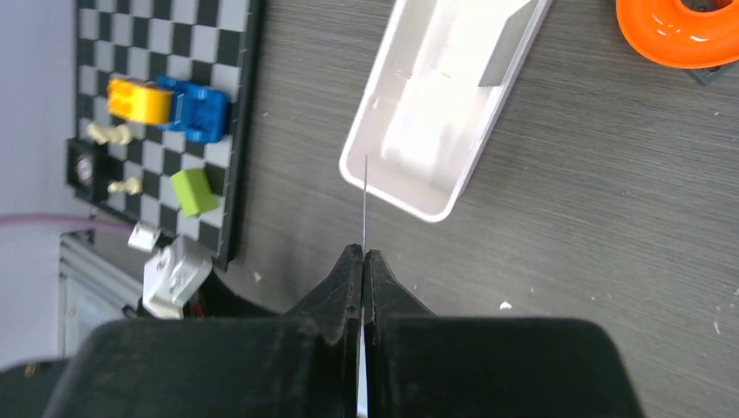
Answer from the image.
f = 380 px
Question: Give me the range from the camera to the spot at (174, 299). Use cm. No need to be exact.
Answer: 28 cm

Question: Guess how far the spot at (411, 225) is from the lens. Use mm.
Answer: 355 mm

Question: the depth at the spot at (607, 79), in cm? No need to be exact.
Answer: 27 cm

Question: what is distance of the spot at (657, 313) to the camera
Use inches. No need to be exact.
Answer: 11 in

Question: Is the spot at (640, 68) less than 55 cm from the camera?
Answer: yes

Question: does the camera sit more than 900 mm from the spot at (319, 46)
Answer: no

